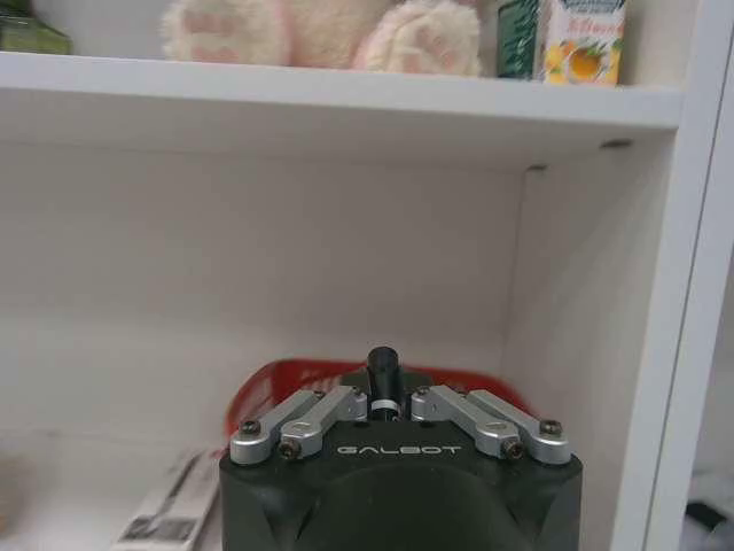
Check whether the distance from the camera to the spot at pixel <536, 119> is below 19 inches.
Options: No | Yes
Yes
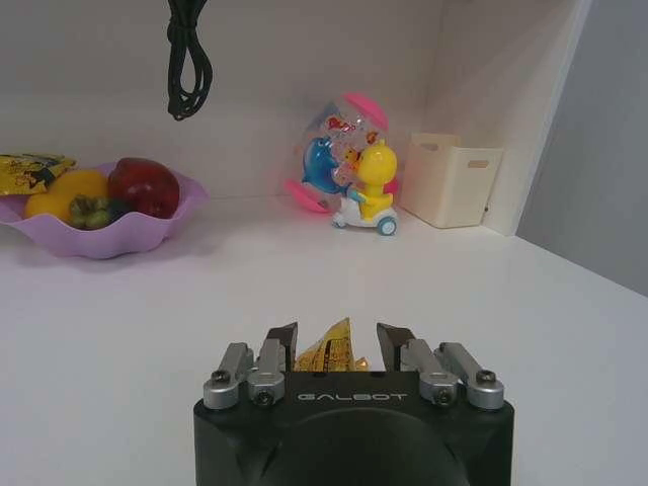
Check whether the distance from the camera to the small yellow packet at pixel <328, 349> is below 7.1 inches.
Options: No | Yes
No
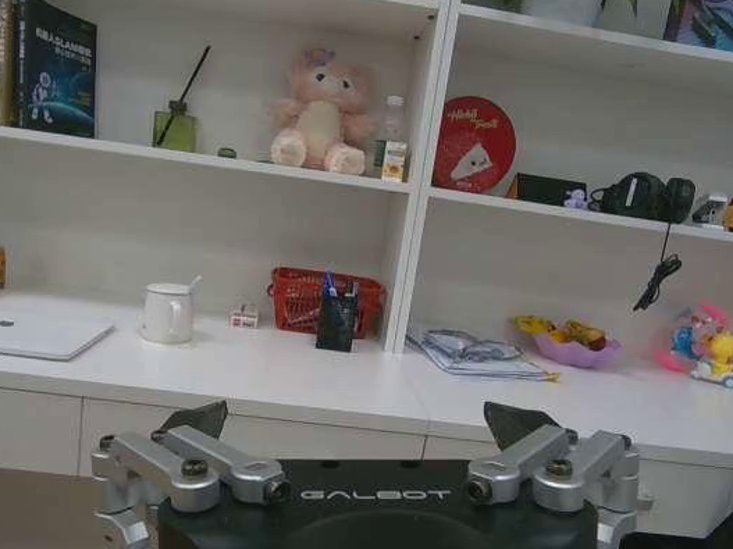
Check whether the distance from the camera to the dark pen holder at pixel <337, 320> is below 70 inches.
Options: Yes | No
Yes
